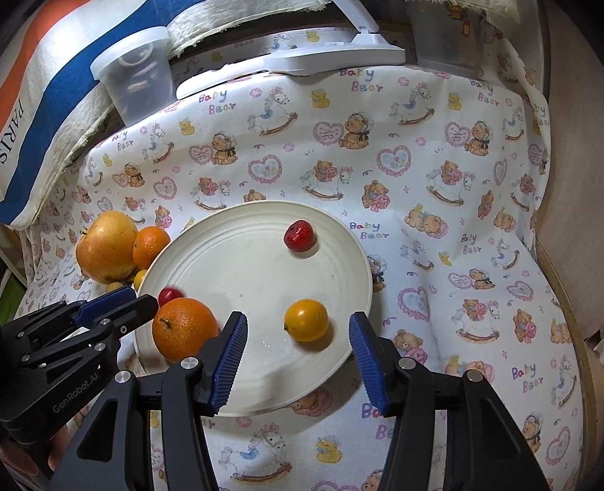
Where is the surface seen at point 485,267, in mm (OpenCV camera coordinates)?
(202, 22, 206)

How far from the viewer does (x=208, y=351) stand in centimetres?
8.0

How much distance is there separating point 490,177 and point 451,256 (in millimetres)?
99

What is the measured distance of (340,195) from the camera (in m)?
0.25

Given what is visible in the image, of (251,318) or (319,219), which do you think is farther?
(319,219)

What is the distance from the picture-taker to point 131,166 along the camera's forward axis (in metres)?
0.23

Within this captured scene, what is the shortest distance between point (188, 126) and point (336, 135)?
14.7 cm

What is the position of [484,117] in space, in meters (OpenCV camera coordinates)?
(0.182, -0.130, 0.162)

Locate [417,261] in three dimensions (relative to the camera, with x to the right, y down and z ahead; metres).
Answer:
(0.103, 0.014, 0.197)

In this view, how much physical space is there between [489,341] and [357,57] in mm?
260

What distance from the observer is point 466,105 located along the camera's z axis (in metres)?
0.16

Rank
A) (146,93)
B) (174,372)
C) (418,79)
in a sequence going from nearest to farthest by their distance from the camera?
(174,372), (418,79), (146,93)

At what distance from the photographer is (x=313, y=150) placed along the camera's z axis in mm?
221

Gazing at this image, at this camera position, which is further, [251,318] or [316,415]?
[251,318]

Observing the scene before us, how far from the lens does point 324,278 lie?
188 mm

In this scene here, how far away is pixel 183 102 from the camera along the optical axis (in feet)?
0.62

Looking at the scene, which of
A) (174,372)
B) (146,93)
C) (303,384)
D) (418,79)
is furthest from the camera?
(146,93)

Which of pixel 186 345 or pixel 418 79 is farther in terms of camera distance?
pixel 418 79

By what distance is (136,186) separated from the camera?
253mm

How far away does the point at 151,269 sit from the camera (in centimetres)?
19.5

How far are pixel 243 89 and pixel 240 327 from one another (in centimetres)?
19.7

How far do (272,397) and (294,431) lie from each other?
30mm

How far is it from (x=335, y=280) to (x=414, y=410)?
0.13m
